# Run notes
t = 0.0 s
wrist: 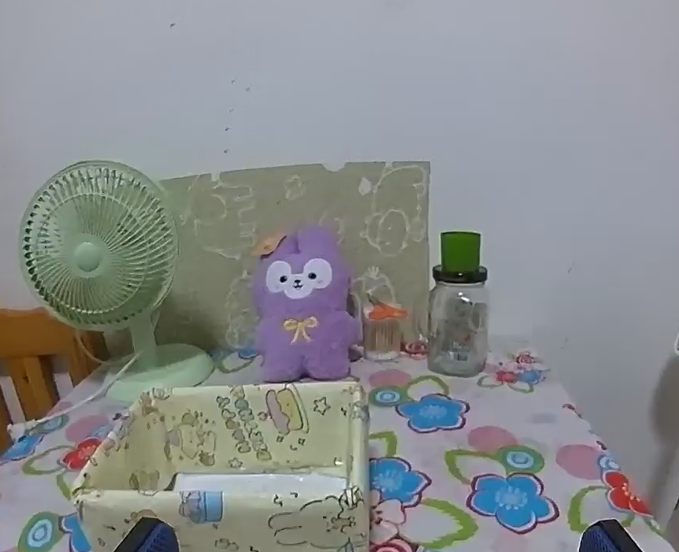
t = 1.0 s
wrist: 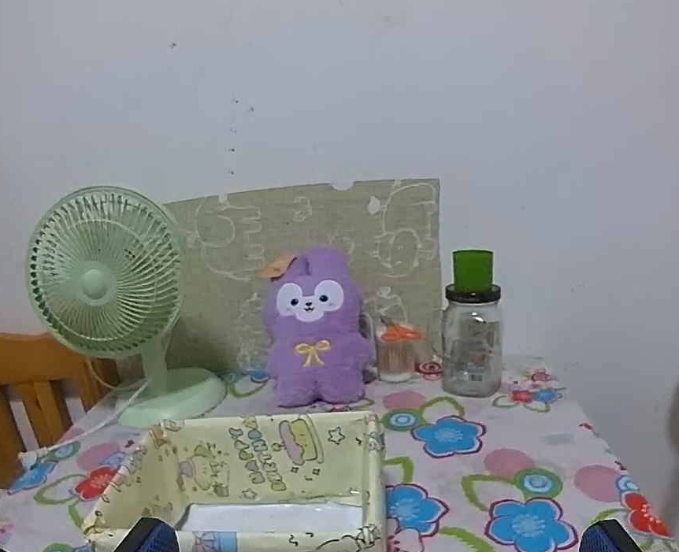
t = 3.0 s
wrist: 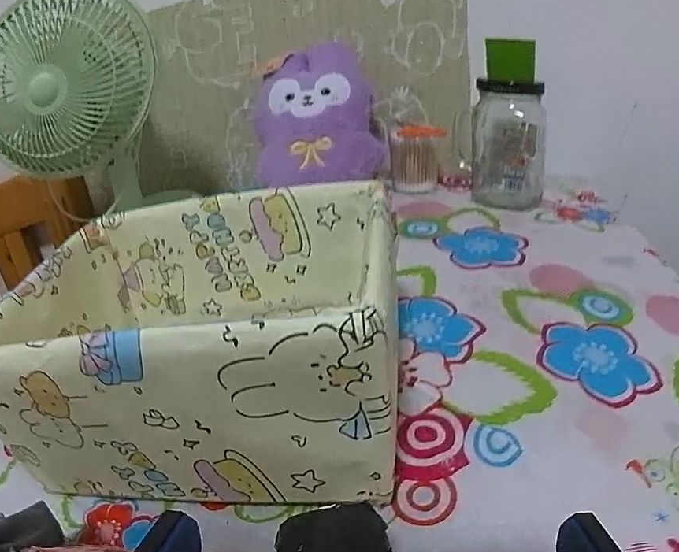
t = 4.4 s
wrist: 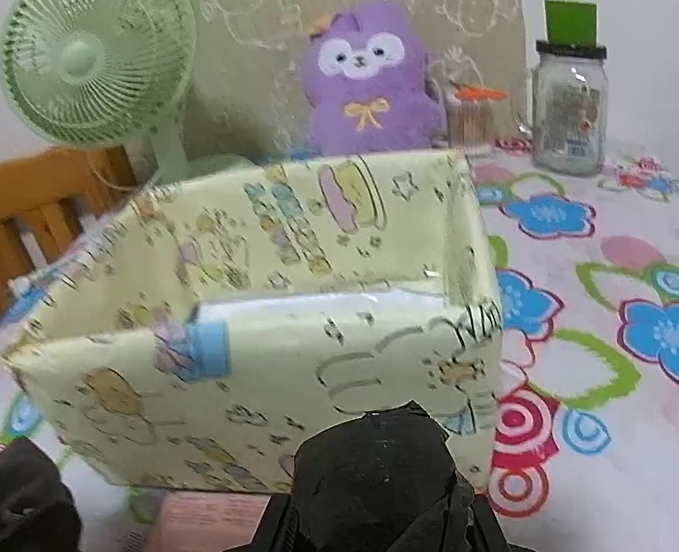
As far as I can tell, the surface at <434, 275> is 289 mm from the camera.
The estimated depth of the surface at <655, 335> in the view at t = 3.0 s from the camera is 282 mm.
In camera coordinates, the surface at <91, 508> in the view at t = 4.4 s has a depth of 211 mm.
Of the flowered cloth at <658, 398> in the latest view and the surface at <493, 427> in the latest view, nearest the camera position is the surface at <493, 427> in the latest view.
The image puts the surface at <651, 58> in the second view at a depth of 629 mm.
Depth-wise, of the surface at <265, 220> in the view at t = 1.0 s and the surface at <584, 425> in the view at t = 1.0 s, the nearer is the surface at <584, 425> in the view at t = 1.0 s.
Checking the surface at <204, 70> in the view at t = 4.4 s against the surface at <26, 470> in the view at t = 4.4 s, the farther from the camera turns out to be the surface at <204, 70> in the view at t = 4.4 s.
